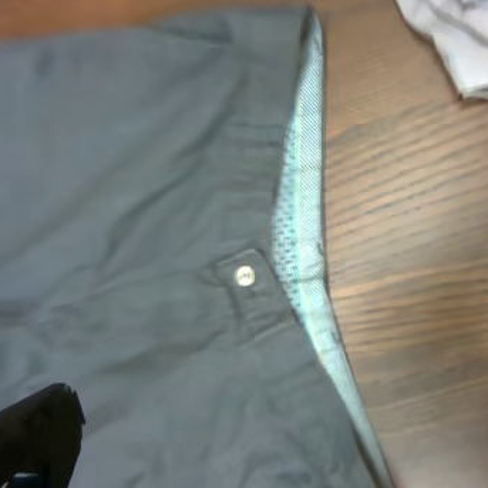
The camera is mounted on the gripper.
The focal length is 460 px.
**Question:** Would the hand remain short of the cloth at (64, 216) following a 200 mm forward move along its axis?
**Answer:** Yes.

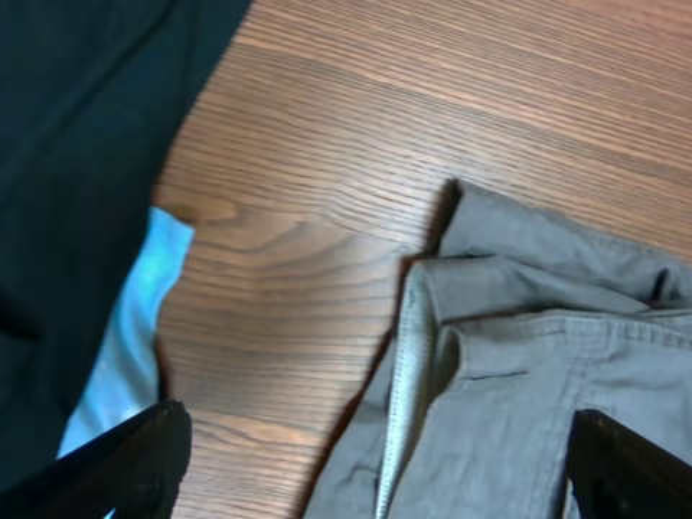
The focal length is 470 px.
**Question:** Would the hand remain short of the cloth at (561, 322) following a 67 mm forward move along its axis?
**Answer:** Yes.

